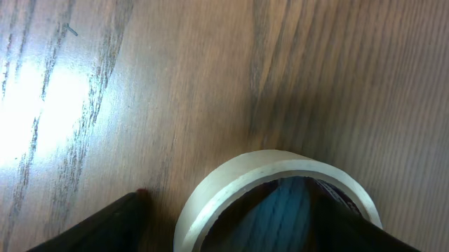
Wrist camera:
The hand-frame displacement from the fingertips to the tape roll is 14 mm to the right, 21 mm up and 0 mm back.
